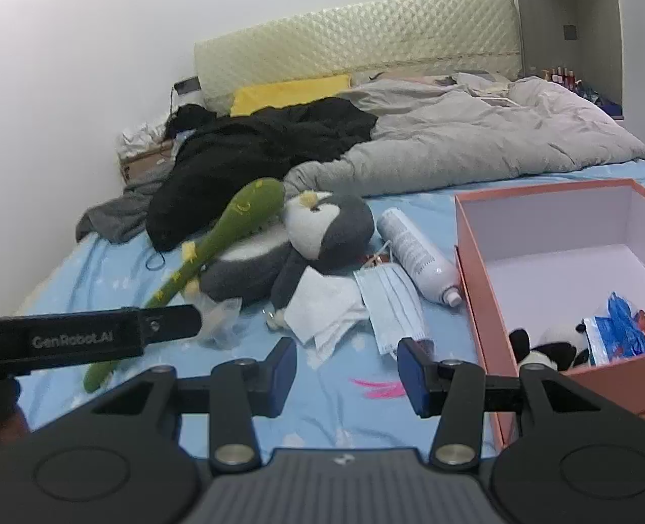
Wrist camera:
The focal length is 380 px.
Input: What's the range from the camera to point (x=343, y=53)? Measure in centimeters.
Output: Around 181.0 cm
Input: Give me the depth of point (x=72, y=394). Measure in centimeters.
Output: Around 47.3 cm
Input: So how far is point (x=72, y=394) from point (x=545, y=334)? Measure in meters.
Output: Around 0.653 m
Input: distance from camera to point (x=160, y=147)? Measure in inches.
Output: Around 73.2 in
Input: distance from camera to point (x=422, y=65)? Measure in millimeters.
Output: Around 1774 mm
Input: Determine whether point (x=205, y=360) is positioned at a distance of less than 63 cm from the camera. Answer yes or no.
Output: Yes
